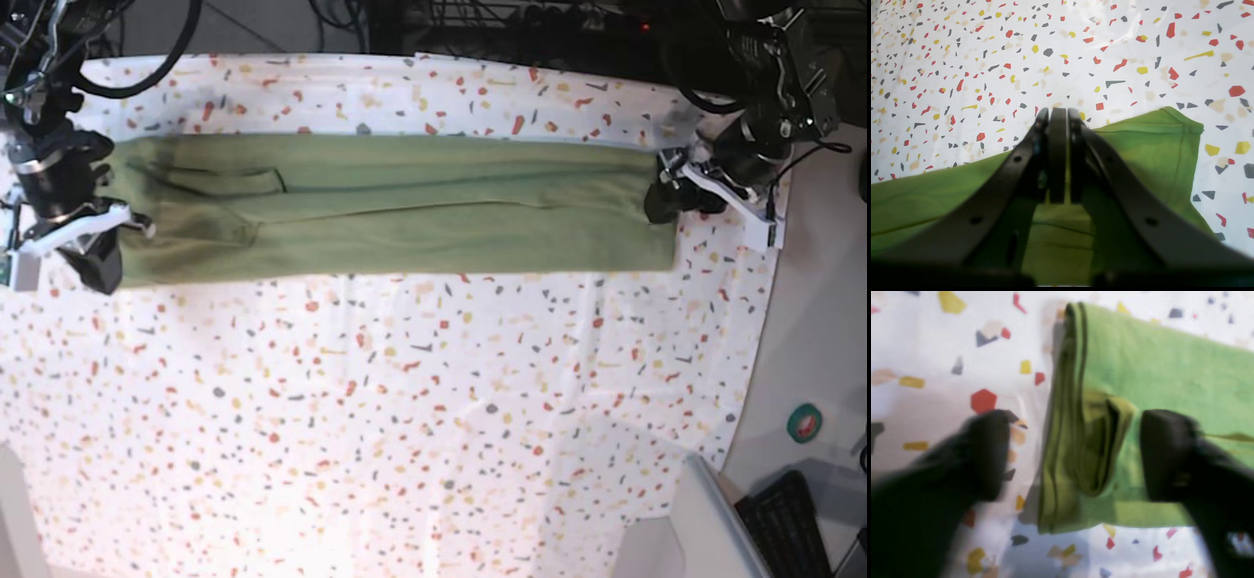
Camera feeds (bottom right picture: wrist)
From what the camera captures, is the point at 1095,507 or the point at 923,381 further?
the point at 1095,507

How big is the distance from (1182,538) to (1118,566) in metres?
0.057

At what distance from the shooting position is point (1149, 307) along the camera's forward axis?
142mm

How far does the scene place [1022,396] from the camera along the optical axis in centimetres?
12.1

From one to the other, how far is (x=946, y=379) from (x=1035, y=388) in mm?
44

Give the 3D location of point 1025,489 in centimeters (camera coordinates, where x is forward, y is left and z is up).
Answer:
(12.3, 2.1, -3.1)

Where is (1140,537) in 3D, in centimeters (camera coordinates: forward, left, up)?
(14.5, -5.4, -7.1)

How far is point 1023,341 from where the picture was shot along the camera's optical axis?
0.395ft

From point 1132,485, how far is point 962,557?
0.101 meters

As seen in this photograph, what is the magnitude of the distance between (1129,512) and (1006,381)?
0.111 m

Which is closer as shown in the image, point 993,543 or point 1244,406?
point 993,543

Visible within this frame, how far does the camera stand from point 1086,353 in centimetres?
11.6

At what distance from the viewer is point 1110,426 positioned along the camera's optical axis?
4.68 inches

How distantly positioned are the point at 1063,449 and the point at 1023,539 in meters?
0.056

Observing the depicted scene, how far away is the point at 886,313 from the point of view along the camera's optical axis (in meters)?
0.102

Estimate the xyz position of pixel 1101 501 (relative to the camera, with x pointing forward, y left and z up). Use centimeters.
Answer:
(13.2, -2.5, -4.1)

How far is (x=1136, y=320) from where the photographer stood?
5.22 inches

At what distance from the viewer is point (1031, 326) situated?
12.1cm

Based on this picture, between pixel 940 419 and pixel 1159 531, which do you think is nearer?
pixel 940 419

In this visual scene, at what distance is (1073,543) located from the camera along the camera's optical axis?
13.2cm

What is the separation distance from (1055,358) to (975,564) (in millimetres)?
120
